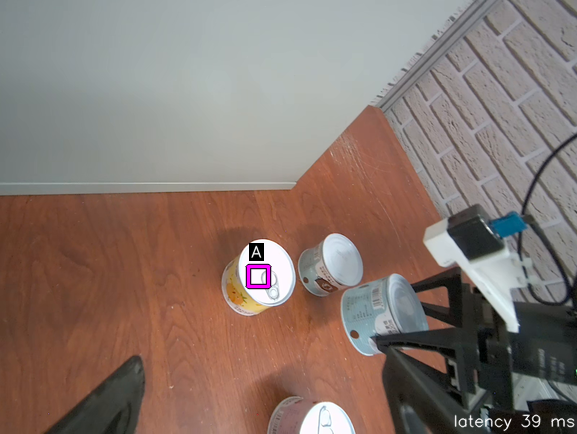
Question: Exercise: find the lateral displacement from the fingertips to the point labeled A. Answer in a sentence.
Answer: Relative to the jaws, the side-to-side position of the point labeled A is 0.4 centimetres left.

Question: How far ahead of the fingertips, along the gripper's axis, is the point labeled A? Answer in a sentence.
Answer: The along-axis distance from the fingertips to the point labeled A works out to 16.7 centimetres.

